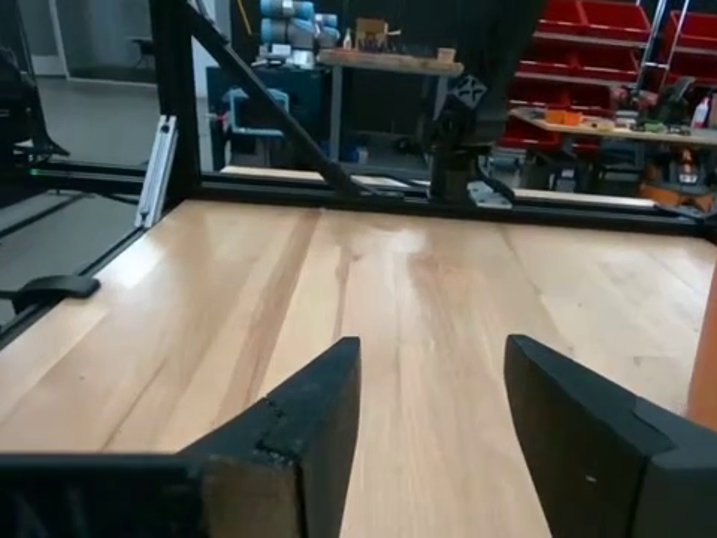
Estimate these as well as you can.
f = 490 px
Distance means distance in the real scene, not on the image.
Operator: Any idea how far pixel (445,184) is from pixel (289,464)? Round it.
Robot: around 61 cm
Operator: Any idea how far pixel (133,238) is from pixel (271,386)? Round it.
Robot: around 29 cm
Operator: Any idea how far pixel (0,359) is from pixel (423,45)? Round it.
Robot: around 298 cm
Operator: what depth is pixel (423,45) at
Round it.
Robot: around 288 cm
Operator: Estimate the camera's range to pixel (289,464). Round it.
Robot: around 6 cm
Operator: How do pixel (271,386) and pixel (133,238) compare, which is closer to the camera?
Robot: pixel (271,386)
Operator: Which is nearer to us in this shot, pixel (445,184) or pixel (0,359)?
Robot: pixel (0,359)
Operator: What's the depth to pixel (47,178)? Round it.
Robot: around 65 cm
